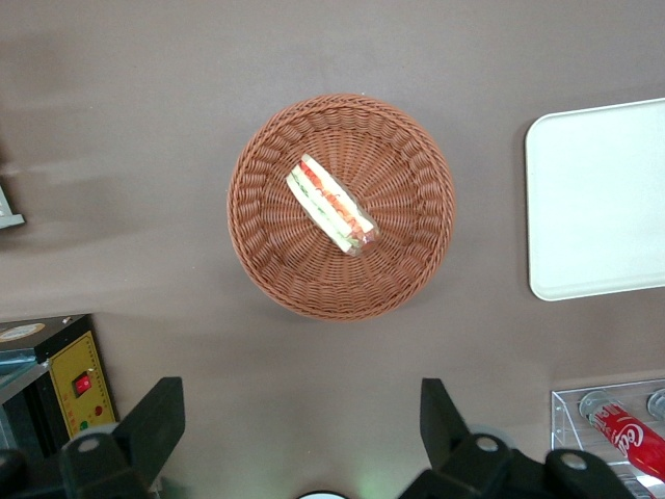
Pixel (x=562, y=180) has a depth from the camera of 0.560 m.
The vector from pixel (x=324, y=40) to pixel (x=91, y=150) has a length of 0.352 m.
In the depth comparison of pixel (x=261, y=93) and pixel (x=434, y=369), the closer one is pixel (x=261, y=93).
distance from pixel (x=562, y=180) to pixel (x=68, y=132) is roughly 0.687 m
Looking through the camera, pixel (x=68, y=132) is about 0.549 m away.
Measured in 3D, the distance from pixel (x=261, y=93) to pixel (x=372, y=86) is 0.148 m.
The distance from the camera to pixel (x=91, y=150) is 0.554 m.
